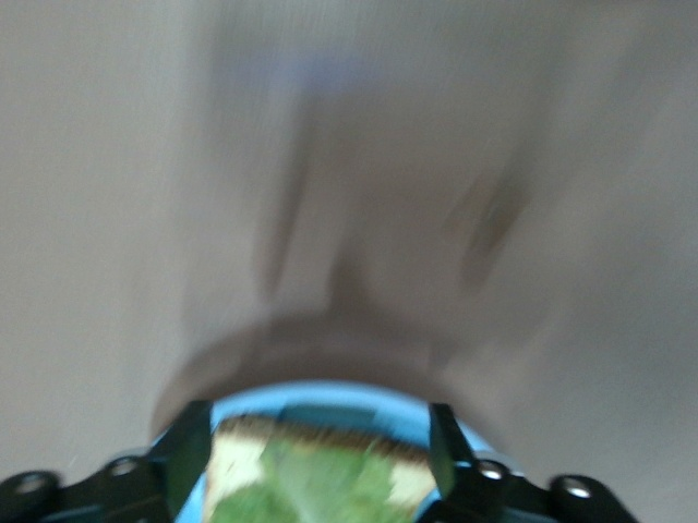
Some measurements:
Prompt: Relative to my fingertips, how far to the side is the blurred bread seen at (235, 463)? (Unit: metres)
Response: 0.040 m left.

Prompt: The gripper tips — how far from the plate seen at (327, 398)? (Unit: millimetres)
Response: I'd put it at 13 mm.

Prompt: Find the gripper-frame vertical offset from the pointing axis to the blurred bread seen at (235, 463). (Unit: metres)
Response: It's 0.030 m down in the gripper's frame.

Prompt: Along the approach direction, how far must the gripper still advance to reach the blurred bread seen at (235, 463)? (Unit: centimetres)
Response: Roughly 1.7 cm ahead of the tips.

